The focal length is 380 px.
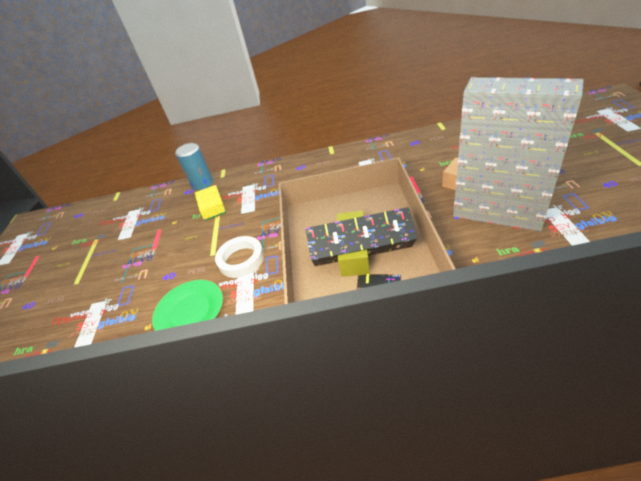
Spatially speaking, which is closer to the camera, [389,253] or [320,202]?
[389,253]

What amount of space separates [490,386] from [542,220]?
35.8cm

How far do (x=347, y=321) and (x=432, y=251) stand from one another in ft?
1.278

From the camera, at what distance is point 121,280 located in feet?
2.942

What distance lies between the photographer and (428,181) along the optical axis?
0.968 m

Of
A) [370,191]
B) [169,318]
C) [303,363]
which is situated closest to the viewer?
[303,363]

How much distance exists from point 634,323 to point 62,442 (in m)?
0.835

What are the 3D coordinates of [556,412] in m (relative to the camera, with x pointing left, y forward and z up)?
(-0.442, 0.720, -0.322)

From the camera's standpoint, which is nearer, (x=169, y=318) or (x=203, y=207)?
(x=169, y=318)

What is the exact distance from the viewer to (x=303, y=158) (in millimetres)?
1152

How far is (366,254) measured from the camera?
2.457 ft

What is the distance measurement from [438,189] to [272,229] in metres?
0.418

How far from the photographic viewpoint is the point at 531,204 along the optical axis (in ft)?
2.469

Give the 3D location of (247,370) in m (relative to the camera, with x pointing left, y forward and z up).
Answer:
(0.094, 0.493, -0.167)

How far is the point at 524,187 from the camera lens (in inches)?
28.95

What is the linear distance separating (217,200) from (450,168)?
0.588m

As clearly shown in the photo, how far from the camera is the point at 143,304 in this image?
83.0 centimetres

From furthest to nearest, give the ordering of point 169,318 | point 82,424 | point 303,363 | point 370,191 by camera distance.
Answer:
point 370,191, point 169,318, point 82,424, point 303,363

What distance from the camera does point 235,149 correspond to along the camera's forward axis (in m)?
2.705

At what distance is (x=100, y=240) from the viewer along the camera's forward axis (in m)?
1.026

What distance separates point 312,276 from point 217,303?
200mm

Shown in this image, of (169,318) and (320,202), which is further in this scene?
(320,202)

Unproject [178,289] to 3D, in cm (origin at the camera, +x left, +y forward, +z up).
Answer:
(30.6, 82.6, -10.6)
